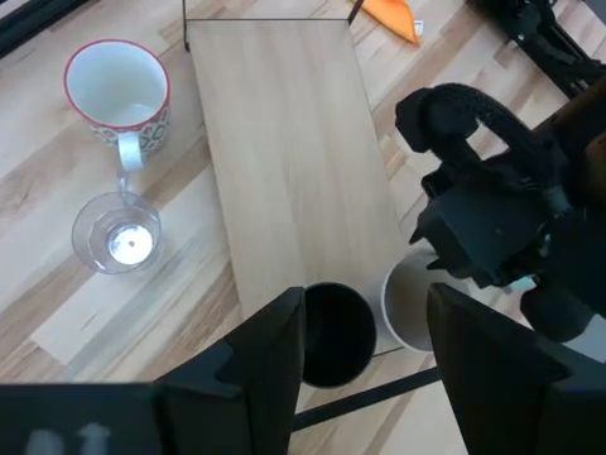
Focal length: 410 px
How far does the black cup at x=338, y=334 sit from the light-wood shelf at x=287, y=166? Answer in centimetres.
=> My estimate is 20.4 centimetres.
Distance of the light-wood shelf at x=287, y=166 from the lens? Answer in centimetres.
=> 45.7 centimetres, roughly.
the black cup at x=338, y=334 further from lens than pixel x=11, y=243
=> no
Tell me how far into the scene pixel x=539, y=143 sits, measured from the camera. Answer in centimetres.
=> Its depth is about 21.4 centimetres.
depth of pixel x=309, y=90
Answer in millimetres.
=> Estimated at 483 millimetres.
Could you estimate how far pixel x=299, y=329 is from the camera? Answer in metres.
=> About 0.094 metres.
